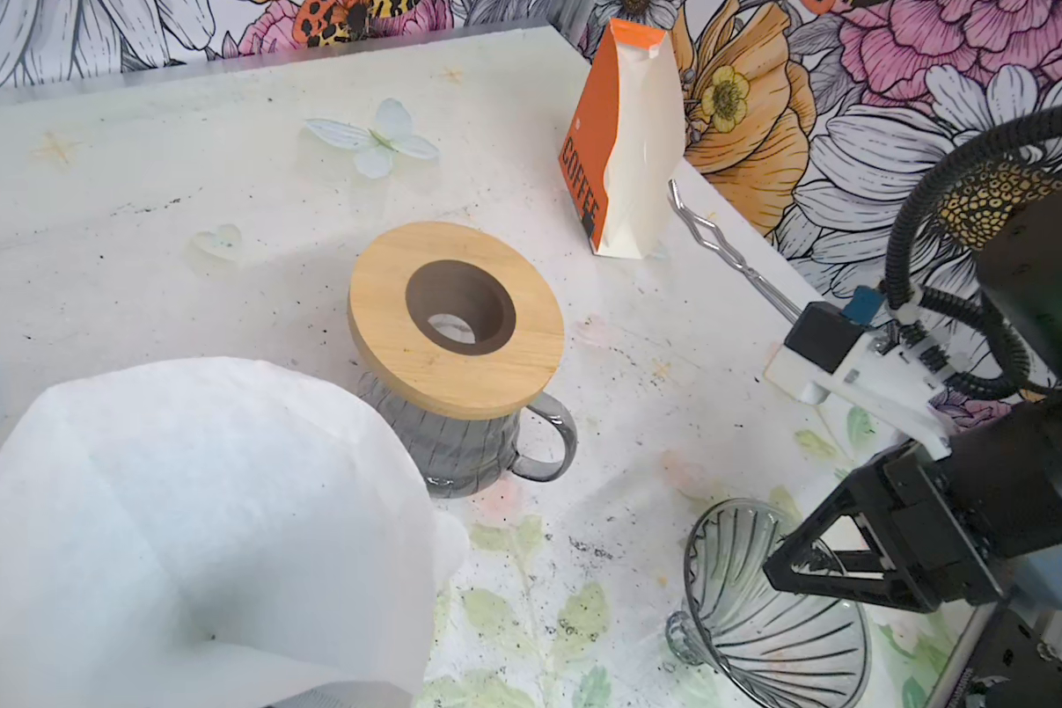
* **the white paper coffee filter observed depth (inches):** 7.7
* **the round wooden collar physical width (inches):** 4.6
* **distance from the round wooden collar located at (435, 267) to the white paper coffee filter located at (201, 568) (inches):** 7.7
